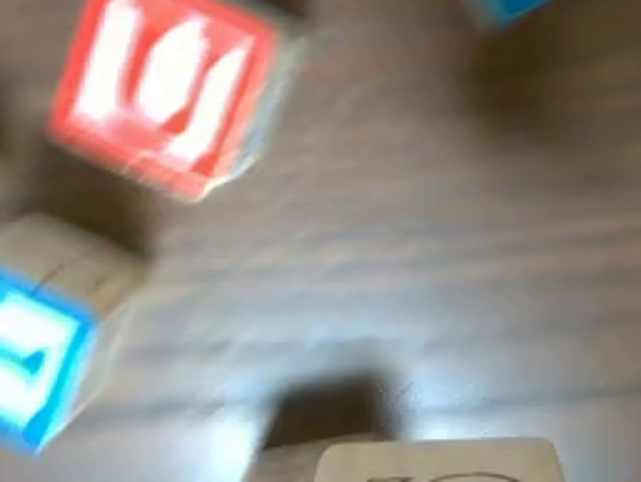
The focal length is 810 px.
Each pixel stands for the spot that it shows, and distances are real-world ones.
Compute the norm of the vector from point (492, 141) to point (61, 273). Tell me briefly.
Estimated: 89 millimetres.

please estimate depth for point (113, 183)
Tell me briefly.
179 millimetres or so.

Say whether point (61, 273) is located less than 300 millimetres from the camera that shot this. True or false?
true

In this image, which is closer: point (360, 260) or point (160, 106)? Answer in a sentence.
Pretty sure it's point (160, 106).

